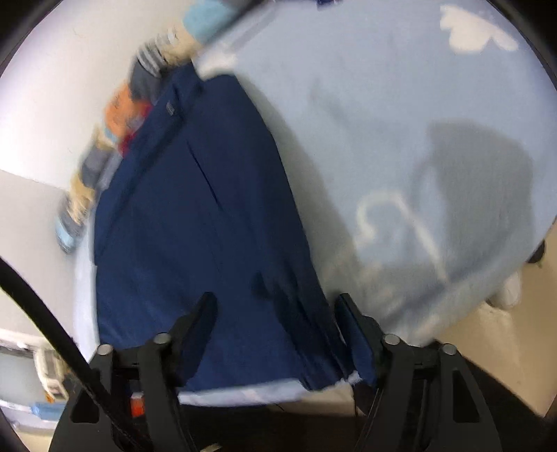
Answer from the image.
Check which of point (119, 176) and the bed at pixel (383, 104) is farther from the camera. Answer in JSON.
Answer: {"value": "point (119, 176)"}
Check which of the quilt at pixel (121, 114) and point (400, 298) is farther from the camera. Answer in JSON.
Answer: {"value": "quilt at pixel (121, 114)"}
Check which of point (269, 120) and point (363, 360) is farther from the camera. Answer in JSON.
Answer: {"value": "point (269, 120)"}
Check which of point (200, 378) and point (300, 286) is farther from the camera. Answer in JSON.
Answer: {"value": "point (200, 378)"}
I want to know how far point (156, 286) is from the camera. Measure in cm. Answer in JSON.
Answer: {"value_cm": 21.4}
